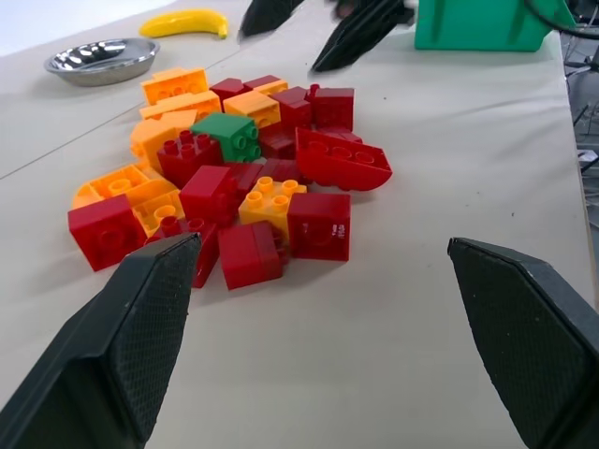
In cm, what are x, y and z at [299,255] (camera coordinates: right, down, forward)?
(0.0, 1.7, 20.3)

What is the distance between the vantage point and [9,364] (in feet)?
0.55

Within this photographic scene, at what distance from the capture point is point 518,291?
73 mm

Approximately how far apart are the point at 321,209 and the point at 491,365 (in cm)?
12.0

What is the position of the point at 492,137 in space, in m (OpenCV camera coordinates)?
(0.154, -0.070, 0.292)

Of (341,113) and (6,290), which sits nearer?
(6,290)

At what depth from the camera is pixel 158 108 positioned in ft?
0.99

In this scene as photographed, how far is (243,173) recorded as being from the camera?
0.794 ft

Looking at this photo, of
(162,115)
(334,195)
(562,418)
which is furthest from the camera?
(162,115)

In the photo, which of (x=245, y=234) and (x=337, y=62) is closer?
(x=245, y=234)

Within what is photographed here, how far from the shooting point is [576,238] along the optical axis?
20.4 centimetres

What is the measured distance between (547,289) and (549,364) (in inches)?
0.52

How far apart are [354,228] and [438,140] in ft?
0.42

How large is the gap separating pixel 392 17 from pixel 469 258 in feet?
0.64

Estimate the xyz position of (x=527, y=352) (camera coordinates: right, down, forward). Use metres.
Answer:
(0.043, 0.024, 0.069)

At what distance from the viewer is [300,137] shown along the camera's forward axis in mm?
233

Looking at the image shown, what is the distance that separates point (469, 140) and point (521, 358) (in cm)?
25.7

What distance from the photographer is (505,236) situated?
0.21 m

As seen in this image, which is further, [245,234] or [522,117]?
[522,117]

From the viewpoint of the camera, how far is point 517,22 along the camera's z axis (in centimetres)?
41.4

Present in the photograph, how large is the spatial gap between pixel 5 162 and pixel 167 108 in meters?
0.16

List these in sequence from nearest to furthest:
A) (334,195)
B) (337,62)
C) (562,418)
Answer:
1. (562,418)
2. (334,195)
3. (337,62)

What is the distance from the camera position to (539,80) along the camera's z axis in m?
0.37
